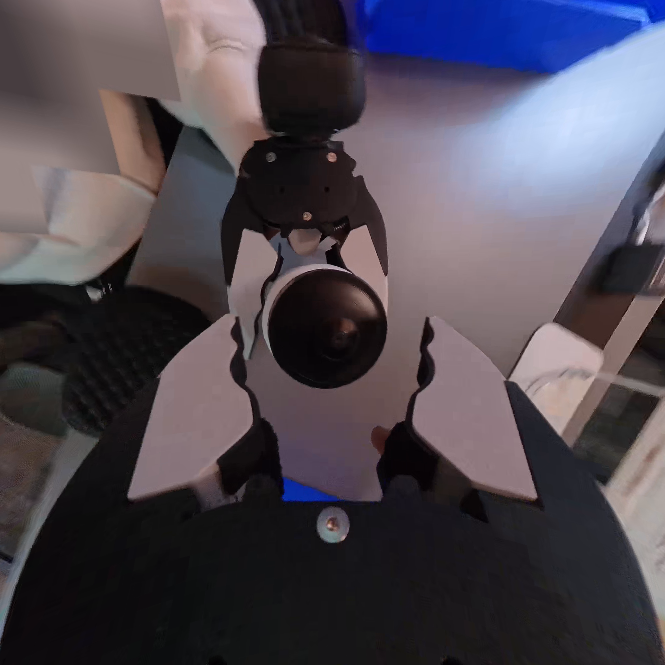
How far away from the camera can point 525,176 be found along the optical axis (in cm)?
37.9

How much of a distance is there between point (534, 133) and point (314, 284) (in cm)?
43.0

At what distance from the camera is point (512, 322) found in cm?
43.0

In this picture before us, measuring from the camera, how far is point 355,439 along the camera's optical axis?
0.42 meters

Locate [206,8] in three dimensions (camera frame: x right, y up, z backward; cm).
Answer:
(-9.1, 23.4, -20.2)

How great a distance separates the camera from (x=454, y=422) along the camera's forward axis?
0.07m

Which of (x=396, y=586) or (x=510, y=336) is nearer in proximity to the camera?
(x=396, y=586)

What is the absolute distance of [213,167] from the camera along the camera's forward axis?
0.983 ft

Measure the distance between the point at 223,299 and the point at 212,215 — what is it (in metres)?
0.09

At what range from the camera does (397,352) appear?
1.307ft

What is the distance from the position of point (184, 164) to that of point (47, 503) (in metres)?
0.43

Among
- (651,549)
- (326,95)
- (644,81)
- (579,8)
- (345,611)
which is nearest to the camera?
(345,611)

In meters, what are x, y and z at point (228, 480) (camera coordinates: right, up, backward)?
(-0.026, -0.036, -0.069)

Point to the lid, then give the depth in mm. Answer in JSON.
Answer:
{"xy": [325, 327], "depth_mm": 139}

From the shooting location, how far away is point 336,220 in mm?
194

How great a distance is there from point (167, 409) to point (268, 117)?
0.12 meters

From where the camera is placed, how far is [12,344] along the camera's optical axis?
2.855 feet

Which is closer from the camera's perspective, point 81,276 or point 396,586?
point 396,586
